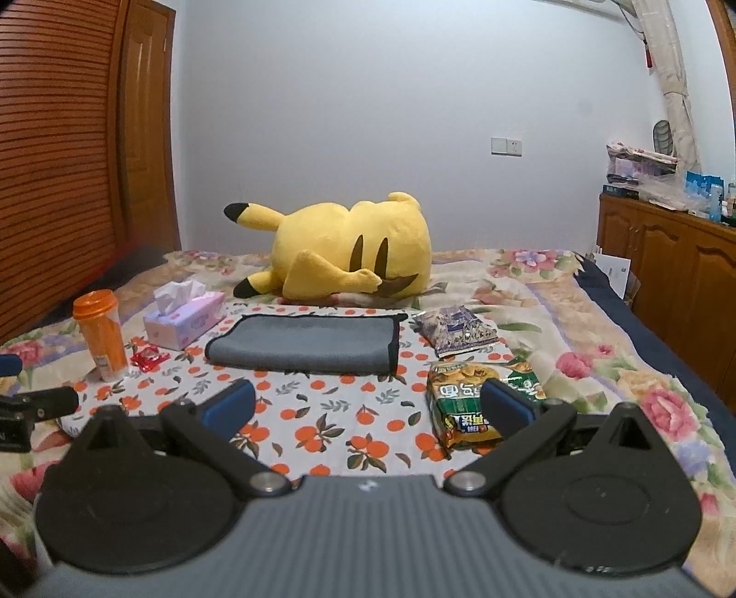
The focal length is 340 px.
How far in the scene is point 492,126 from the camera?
1.548 meters

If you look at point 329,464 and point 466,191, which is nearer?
point 329,464

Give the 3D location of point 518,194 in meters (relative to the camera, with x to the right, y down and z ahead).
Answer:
(0.805, -0.575, 1.657)

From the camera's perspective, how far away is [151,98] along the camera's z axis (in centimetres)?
145.0

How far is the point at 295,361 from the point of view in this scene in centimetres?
48.8

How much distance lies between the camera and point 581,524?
0.124ft

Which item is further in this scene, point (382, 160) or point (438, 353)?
point (382, 160)

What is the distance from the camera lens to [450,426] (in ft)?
1.095

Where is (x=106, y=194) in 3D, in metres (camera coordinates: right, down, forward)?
(-0.864, -0.349, 0.831)

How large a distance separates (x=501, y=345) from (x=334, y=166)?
1496 millimetres

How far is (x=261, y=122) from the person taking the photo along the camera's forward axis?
168.6 centimetres

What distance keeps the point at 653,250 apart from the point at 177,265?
6.222 feet

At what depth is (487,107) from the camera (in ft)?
4.975

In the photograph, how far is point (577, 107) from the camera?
141.2cm

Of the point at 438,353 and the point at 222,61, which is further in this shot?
the point at 222,61

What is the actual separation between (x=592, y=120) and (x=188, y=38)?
8.348 feet

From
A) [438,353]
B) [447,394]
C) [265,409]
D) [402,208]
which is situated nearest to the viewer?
[447,394]

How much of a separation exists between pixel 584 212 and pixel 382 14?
5.232ft

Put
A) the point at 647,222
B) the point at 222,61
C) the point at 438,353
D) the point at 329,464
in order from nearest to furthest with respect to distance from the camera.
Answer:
the point at 329,464, the point at 438,353, the point at 647,222, the point at 222,61

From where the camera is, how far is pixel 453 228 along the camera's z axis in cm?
177.8

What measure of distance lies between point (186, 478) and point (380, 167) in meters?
1.821

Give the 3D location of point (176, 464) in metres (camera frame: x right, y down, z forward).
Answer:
(-0.039, 0.033, 0.054)

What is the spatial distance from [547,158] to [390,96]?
0.910 metres
